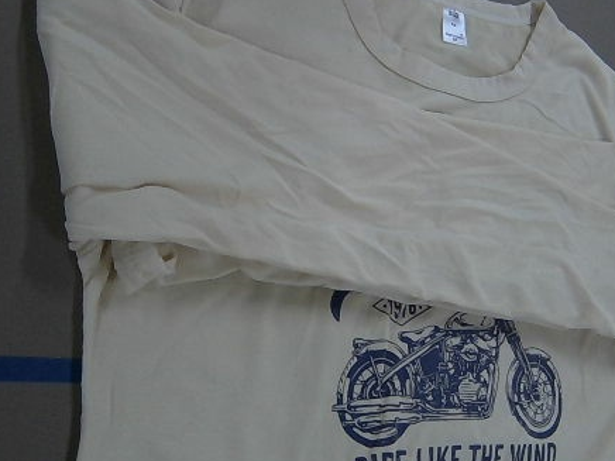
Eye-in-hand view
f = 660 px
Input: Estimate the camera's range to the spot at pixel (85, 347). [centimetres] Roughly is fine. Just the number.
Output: 29
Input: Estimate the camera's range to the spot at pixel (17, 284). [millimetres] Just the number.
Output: 281
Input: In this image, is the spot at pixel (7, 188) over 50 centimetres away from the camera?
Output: Nope
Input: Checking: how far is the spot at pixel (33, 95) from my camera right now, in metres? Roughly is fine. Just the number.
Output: 0.30
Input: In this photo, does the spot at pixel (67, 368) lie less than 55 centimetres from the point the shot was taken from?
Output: Yep
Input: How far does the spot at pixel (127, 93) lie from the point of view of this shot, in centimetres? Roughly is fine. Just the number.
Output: 32
